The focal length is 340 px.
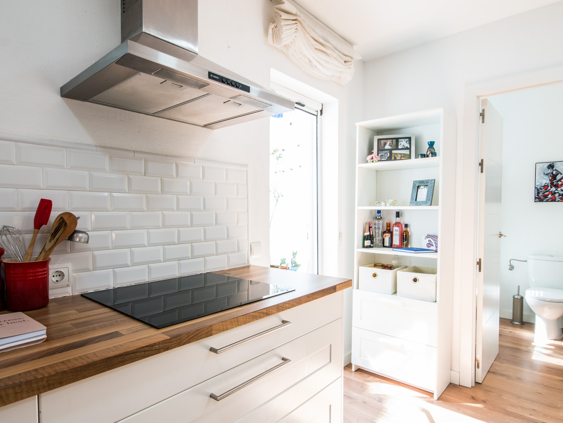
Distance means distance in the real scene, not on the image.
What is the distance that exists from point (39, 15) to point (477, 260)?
9.46 ft

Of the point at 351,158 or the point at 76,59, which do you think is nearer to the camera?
the point at 76,59

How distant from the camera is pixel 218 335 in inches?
38.5

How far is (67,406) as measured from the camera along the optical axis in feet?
2.15

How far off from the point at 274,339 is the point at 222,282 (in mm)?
394

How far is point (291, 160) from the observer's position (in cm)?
263

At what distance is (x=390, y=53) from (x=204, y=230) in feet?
7.57

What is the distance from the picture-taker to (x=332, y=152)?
276 centimetres

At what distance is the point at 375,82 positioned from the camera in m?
3.06

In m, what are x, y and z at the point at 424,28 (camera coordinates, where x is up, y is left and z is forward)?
(1.32, -1.03, 2.55)

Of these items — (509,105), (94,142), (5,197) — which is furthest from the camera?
(509,105)

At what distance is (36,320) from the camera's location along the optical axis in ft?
3.03

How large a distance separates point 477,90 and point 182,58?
221 cm

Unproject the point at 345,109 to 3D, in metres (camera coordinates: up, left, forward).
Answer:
(0.84, -0.52, 2.84)

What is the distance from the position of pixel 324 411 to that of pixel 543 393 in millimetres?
1941

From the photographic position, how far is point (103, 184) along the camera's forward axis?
1291 mm

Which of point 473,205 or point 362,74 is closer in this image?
point 473,205

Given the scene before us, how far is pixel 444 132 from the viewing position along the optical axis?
8.02ft

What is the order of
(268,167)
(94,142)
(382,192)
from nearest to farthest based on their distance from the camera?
(94,142) < (268,167) < (382,192)

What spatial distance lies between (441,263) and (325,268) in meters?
0.83

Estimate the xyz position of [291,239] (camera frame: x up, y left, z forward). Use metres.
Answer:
(-0.21, -0.07, 2.59)

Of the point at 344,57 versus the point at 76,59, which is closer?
the point at 76,59

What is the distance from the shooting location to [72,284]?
1.20 meters
